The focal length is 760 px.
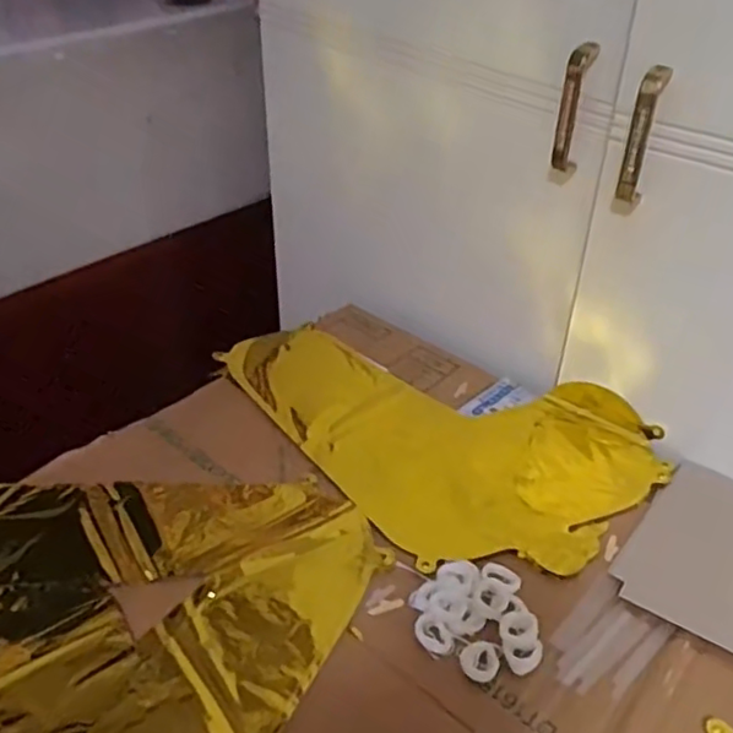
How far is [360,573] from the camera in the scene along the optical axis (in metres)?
0.574

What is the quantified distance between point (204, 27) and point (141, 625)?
95.3 cm

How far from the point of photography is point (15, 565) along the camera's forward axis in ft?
1.934

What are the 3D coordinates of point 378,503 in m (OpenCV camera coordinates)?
(0.010, 0.113, 0.626)

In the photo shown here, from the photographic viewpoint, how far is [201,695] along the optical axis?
1.625ft

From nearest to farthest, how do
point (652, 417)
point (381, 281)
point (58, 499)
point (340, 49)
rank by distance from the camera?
1. point (58, 499)
2. point (652, 417)
3. point (340, 49)
4. point (381, 281)

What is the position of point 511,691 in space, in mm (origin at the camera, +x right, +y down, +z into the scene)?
(97, 218, 507)

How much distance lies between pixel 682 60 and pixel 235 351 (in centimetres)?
50.1

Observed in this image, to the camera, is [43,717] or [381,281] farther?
[381,281]

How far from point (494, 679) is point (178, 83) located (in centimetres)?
102.1

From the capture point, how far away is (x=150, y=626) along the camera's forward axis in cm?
54.5

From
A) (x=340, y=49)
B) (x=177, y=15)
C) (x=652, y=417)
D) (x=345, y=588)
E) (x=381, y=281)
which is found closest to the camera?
(x=345, y=588)

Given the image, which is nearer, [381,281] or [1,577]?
[1,577]

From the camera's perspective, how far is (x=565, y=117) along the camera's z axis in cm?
62.0

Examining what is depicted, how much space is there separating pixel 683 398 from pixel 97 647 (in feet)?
1.721

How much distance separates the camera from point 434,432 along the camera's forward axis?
2.333ft

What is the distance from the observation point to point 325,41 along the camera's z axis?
86.6 centimetres

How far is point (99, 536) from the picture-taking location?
59.9cm

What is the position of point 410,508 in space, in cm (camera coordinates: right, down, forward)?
(3.6, 11.7, 62.4)

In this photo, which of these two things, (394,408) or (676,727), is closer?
(676,727)

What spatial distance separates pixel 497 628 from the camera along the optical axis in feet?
1.758

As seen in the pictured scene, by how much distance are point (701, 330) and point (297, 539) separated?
0.392 meters

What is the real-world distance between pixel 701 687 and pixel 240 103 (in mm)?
1125
